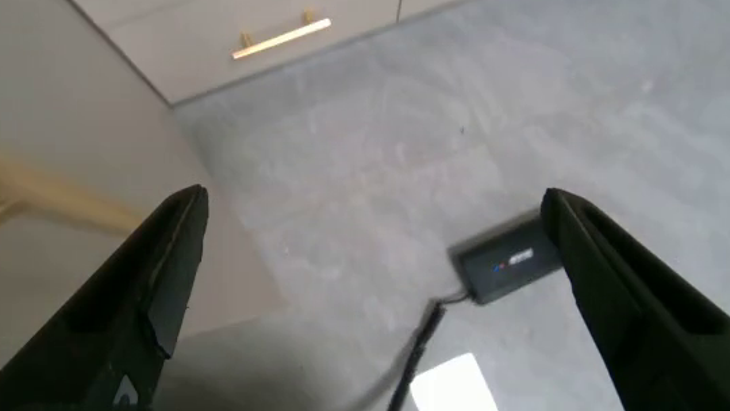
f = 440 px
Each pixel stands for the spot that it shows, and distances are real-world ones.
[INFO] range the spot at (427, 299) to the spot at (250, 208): 0.354 meters
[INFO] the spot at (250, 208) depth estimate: 0.797 meters
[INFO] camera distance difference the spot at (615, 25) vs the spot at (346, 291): 0.132 meters
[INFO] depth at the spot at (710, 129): 0.861 meters
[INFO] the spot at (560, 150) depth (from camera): 0.840 meters
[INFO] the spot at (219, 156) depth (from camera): 0.817 meters
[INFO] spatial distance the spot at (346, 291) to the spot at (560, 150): 0.472 meters
